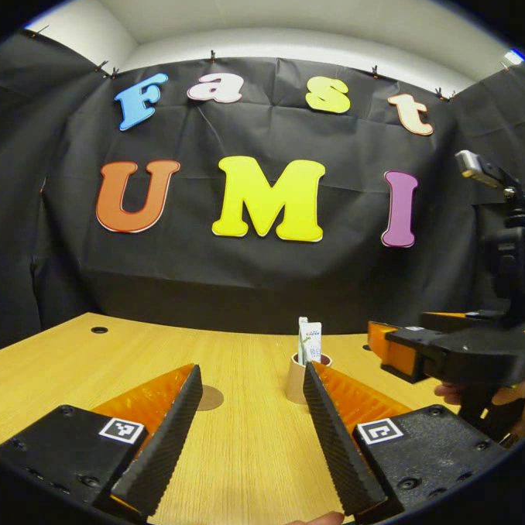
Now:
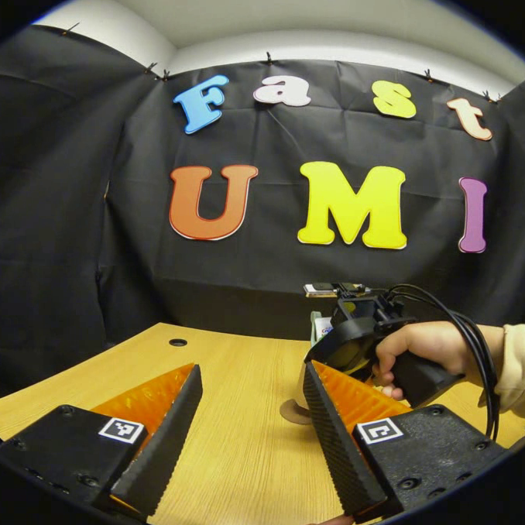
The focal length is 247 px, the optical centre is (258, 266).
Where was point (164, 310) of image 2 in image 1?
[91, 300]
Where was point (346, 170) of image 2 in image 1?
[264, 164]
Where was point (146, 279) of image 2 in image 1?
[74, 270]
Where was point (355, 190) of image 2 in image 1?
[270, 183]
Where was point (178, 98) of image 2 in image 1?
[119, 96]
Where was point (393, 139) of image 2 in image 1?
[319, 134]
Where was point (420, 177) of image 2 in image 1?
[342, 171]
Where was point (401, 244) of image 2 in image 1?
[317, 236]
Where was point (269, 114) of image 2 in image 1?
[198, 110]
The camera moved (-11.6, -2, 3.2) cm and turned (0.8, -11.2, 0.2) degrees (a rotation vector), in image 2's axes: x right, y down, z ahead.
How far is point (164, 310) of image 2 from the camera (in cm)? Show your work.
In image 1: (91, 300)
Lens distortion: too large to triangulate
Depth by eye ≈ 76.7 cm
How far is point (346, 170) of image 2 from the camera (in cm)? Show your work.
In image 1: (264, 164)
Lens distortion: too large to triangulate
Depth by eye ≈ 70.5 cm
